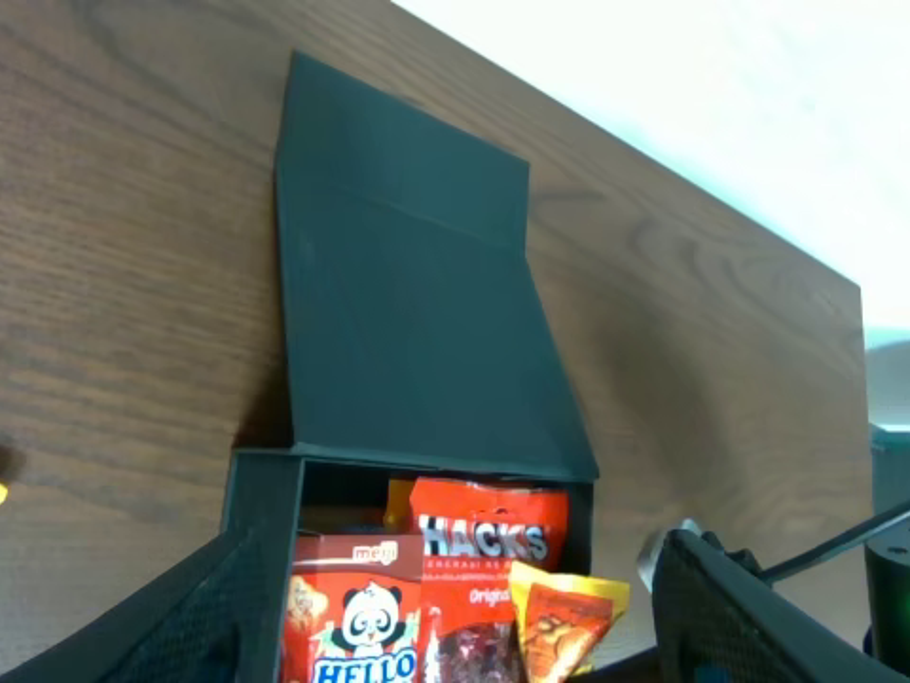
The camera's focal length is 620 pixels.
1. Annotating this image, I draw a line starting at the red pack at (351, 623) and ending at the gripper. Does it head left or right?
right
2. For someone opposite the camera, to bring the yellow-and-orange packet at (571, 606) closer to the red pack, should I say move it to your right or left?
right
